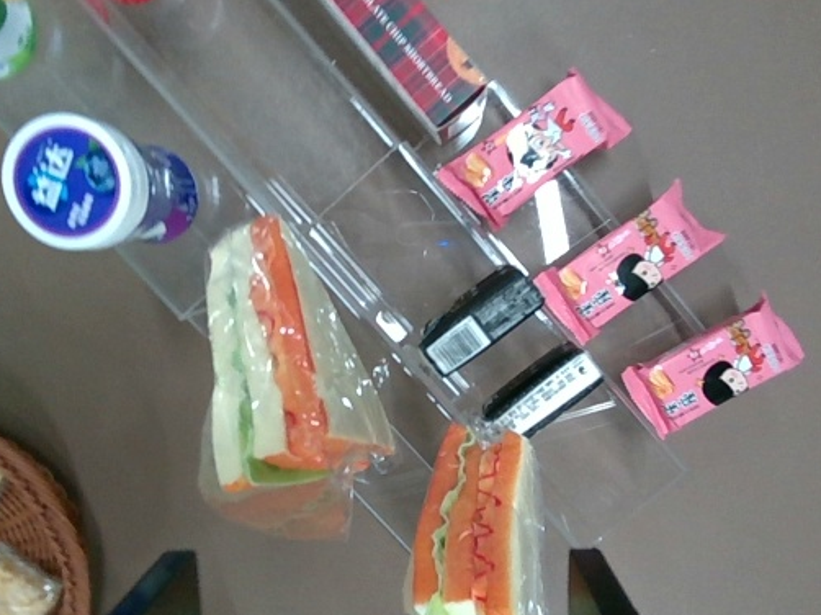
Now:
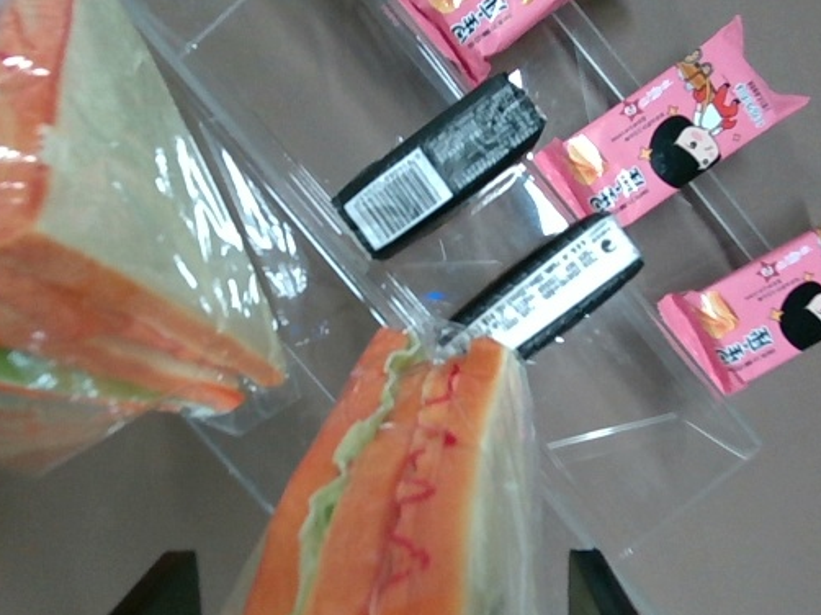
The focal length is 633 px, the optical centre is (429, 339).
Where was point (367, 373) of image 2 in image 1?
[448, 455]
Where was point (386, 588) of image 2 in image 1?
[477, 578]
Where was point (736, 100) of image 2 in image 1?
[673, 243]
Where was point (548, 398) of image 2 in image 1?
[548, 427]
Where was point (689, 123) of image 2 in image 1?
[641, 258]
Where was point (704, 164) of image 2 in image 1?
[651, 285]
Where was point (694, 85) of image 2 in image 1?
[645, 233]
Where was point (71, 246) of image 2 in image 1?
[338, 438]
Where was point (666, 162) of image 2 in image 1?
[626, 285]
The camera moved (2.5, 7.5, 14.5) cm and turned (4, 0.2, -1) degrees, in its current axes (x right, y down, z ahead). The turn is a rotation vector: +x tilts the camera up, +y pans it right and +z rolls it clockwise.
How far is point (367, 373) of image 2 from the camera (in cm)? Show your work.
Match in image 1: (448, 455)
Lens distortion: small
Without the rotation = (448, 455) rotated by (-4, -0.2, 1) degrees = (444, 502)
Parallax in y = 502 - 373 = 129 px
Pixels from centre = 502 - 339 = 163 px
Depth = (focal length · move down - pixels from centre · move ahead) / parallax = (633 · 7.5 - 163 · 14.5) / 129 = (4747.5 - 2363.5) / 129 = 2384 / 129 = 18.5 cm
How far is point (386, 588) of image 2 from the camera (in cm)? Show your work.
Match in image 1: (477, 578)
Lens distortion: small
Without the rotation = (477, 578) rotated by (-4, -0.2, 1) degrees = (471, 631)
Parallax in x = 471 - 386 = 85 px
Pixels from centre = 471 - 429 = 42 px
Depth = (focal length · move right - pixels from centre · move ahead) / parallax = (633 · 2.5 - 42 · 14.5) / 85 = (1582.5 - 609) / 85 = 973.5 / 85 = 11.5 cm
